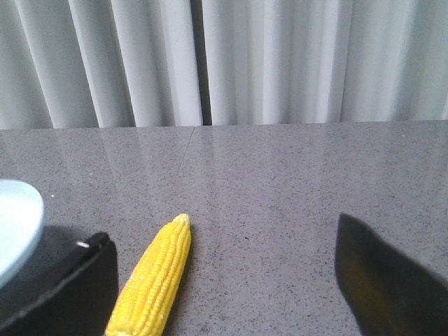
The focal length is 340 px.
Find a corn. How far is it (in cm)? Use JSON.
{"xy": [145, 300], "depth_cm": 31.8}
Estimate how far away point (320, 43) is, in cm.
68.8
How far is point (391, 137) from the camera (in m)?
0.668
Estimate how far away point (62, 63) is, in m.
0.751
